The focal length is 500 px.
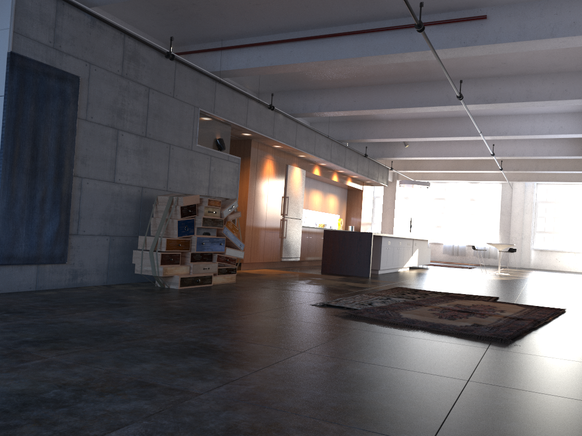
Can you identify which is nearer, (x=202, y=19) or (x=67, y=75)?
(x=67, y=75)

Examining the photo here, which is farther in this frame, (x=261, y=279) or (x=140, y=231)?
(x=261, y=279)

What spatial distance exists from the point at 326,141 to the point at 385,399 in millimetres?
10531

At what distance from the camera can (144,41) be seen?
674 cm

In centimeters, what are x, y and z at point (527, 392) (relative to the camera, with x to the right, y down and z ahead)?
(122, 92, 285)

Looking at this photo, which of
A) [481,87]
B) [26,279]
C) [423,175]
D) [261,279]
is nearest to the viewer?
[26,279]

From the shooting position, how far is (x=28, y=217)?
5441 millimetres

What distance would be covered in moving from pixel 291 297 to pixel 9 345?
3664 mm

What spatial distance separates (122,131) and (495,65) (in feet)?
20.6

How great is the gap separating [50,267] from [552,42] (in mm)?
6716

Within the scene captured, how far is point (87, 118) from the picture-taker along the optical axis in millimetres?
6110

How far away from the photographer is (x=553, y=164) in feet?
54.9

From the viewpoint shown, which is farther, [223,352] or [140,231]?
[140,231]

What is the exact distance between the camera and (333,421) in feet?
7.21

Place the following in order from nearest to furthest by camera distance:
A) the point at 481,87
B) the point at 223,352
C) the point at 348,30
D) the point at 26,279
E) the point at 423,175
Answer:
the point at 223,352, the point at 26,279, the point at 348,30, the point at 481,87, the point at 423,175

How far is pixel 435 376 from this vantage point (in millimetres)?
3063

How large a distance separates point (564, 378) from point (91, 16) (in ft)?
20.5

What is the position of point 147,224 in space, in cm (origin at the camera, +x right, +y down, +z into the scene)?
(-233, -6, 712)

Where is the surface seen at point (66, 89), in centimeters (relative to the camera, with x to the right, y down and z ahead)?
(-283, -160, 578)

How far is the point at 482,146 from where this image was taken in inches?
588

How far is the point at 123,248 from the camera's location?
675 cm

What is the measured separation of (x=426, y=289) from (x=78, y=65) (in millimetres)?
6324

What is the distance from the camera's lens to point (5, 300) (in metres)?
4.83
